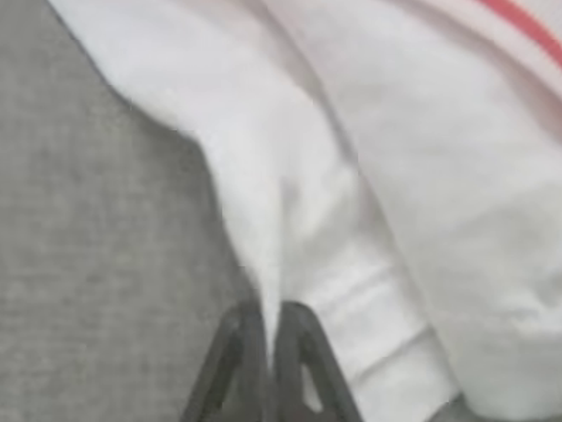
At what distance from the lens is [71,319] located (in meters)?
0.10

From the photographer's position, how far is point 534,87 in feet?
0.36

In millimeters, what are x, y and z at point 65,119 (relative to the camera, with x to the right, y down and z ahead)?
(-35, -15, 115)

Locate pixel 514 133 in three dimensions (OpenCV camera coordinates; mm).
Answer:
(36, -12, 108)

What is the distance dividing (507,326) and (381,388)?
2.2 centimetres

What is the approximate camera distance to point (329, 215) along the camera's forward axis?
11.3cm

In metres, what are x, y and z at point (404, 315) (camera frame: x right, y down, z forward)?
(0.020, 0.017, 0.114)

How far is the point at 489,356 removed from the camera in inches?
4.27

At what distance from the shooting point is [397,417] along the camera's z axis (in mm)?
109

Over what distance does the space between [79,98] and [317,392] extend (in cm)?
6.5

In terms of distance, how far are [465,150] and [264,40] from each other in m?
0.04

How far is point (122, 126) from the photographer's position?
0.12m

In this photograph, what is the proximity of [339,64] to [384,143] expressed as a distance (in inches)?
0.60

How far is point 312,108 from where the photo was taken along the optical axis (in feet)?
0.40

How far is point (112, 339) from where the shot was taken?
99 millimetres

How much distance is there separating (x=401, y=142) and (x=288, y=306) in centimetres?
3.3

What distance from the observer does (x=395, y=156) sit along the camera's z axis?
111mm

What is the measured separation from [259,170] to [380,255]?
2.5cm
